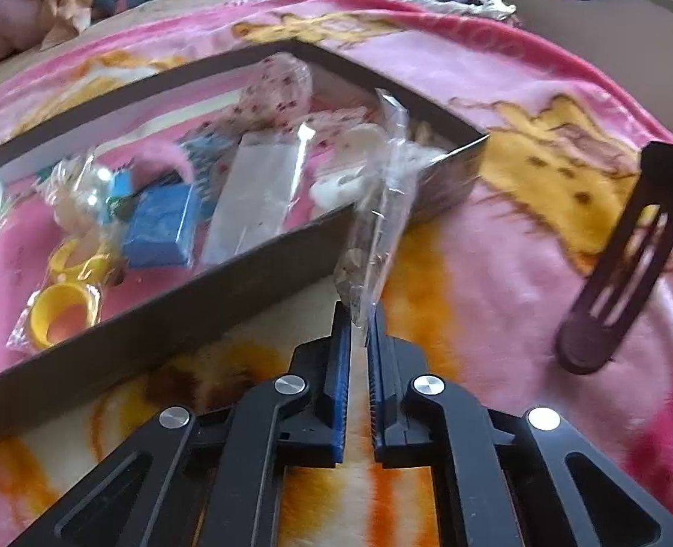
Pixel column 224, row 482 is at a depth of 2.2 inches.
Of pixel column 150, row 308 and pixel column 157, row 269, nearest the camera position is pixel column 150, row 308.
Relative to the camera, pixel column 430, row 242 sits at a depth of 7.2 inches.
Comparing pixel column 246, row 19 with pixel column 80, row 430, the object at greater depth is pixel column 246, row 19.
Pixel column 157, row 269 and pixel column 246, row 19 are 17.8 inches apart.
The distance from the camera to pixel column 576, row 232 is 7.3 inches.
